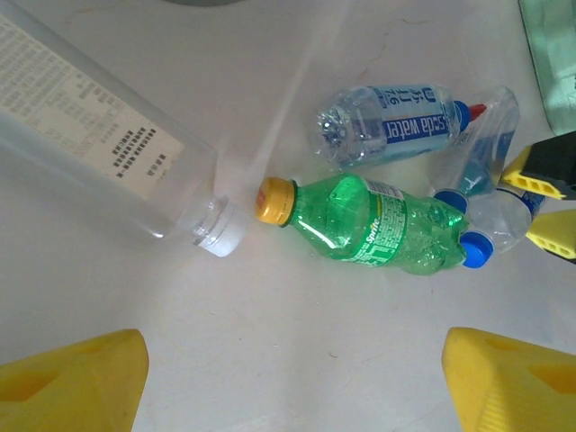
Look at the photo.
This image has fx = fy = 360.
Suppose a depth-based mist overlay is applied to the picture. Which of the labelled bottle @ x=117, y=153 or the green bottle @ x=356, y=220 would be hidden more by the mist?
the green bottle
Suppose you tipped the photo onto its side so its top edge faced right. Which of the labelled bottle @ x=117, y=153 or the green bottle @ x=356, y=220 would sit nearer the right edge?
the labelled bottle
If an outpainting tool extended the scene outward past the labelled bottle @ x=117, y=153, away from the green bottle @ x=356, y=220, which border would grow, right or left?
left
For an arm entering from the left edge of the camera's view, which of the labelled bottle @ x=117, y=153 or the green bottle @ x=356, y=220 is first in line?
the labelled bottle
